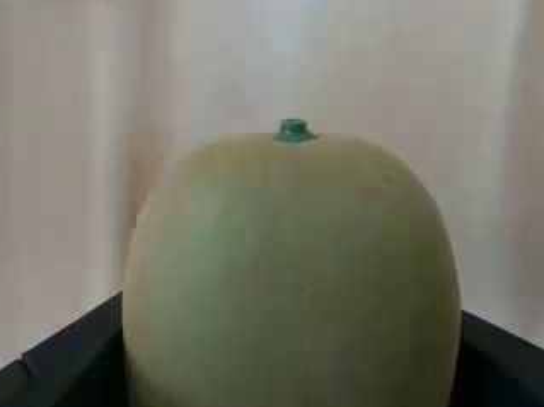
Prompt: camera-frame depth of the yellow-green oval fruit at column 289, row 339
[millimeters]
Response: 73

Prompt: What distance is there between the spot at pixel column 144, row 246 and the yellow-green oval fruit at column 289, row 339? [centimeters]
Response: 2.6

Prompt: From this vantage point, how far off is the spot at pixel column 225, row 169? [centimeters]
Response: 8.0

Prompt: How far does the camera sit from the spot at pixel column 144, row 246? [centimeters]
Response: 8.1

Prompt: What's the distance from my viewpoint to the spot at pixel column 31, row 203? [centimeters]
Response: 14.6

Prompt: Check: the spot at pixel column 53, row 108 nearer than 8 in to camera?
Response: Yes

